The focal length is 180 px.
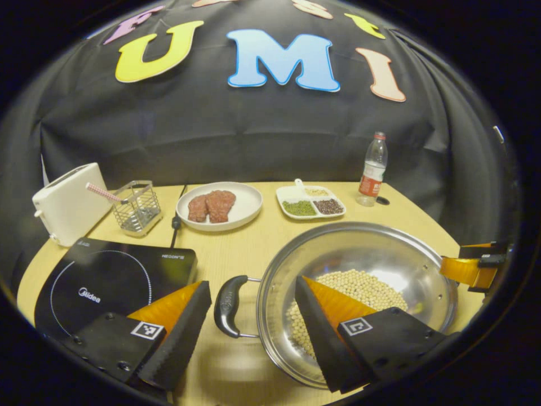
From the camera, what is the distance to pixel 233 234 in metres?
0.356

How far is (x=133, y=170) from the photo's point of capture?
0.496m

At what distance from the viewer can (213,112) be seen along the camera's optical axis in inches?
17.97

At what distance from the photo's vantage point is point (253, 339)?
15.9cm

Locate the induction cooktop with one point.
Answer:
[111, 282]

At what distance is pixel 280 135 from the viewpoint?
522 mm

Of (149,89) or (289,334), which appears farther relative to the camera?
(149,89)

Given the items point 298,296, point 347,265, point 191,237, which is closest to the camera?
point 298,296

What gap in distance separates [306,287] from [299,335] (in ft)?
0.350

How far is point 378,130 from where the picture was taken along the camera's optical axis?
522mm

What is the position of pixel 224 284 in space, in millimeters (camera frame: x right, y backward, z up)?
(-44, -162, -94)

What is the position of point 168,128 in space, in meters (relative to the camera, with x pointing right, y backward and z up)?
(-0.309, -0.454, 0.268)

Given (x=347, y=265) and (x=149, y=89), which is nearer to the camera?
(x=347, y=265)

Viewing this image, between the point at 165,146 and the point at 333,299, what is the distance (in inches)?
23.76

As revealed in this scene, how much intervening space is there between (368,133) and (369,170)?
0.227m

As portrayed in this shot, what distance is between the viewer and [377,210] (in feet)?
1.457

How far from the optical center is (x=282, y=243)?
0.336m

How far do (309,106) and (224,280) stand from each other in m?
0.565
